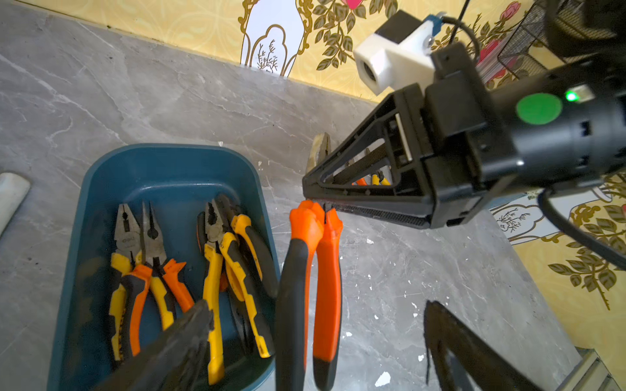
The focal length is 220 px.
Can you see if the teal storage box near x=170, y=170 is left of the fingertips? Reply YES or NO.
YES
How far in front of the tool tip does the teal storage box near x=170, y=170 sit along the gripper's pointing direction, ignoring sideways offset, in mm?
About 193 mm along the axis.
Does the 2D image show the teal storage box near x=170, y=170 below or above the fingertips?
The teal storage box near x=170, y=170 appears above the fingertips in the 2D image.
